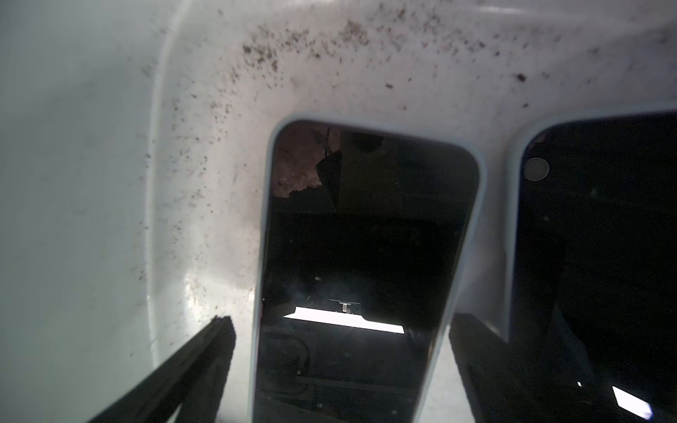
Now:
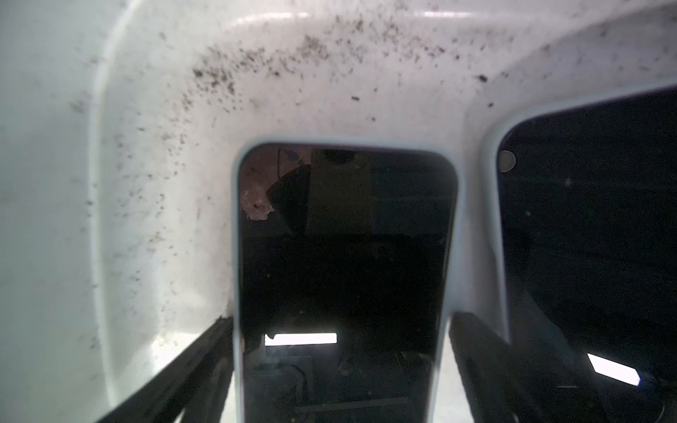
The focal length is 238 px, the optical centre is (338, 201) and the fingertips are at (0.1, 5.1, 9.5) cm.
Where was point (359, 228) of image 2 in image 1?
[385, 212]
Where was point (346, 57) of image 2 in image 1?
[384, 45]
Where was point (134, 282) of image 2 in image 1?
[176, 230]
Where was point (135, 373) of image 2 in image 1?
[170, 308]
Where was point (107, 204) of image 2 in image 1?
[161, 159]
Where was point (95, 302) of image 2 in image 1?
[145, 241]
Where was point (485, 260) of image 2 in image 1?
[496, 261]
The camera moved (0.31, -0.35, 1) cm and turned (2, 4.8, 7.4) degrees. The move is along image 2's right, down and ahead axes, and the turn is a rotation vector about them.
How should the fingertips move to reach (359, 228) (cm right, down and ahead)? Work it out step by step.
Same point in image 1: (385, 212)
Lens distortion: small, but non-square pixels can throw off triangulation
Estimated depth ≈ 8.6 cm
Right of the camera = (x − centre x) × depth ÷ focal length = (359 − 338) × 8.6 ÷ 238 = 0.8 cm
Down from the camera = (y − centre y) × depth ÷ focal length = (228 − 201) × 8.6 ÷ 238 = 1.0 cm
From the fingertips = (right, down, depth) − fingertips = (0.8, 1.0, 8.6) − (0.1, 5.1, 9.5) = (0.7, -4.1, -0.9) cm
Between the fingers? no
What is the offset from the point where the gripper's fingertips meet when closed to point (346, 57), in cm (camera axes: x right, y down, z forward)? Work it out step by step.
Same point in image 1: (384, 45)
Lens distortion: small
Without the rotation = (384, 45) rotated by (-2, -4.8, -7.4) degrees = (344, 55)
Disparity in x = 344 − 346 = -2 px, too small to triangulate
Estimated depth ≈ 7.7 cm
Right of the camera ≈ 0.3 cm
Down from the camera ≈ -4.3 cm
From the fingertips = (right, down, depth) − fingertips = (0.3, -4.3, 7.7) − (0.1, 5.1, 9.5) = (0.2, -9.4, -1.8) cm
Between the fingers? no
